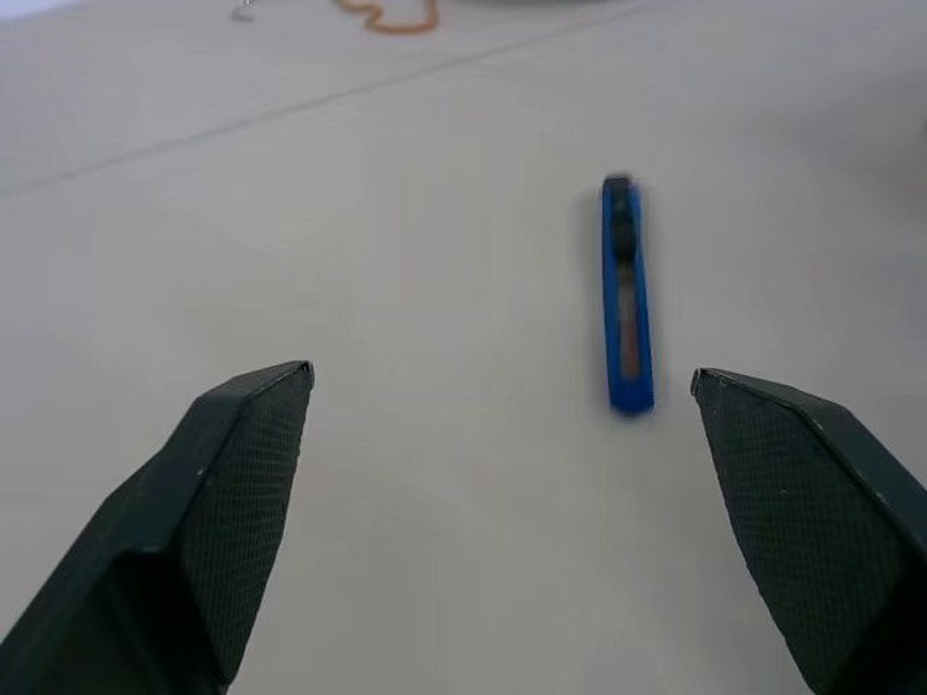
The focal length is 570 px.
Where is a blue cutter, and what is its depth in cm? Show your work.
Location: (623, 259)
Edge pixels: (604, 296), (645, 293)
Span in pixels = √((645 - 604)² + (296 - 293)²) = 41 px
Actual span ≈ 1.5 cm
Depth = focal length · actual span / span in pixels = 570 · 1.5 / 41 = 20.9 cm
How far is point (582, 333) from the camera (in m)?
0.195
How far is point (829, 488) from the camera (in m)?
0.066
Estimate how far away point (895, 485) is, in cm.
6.1
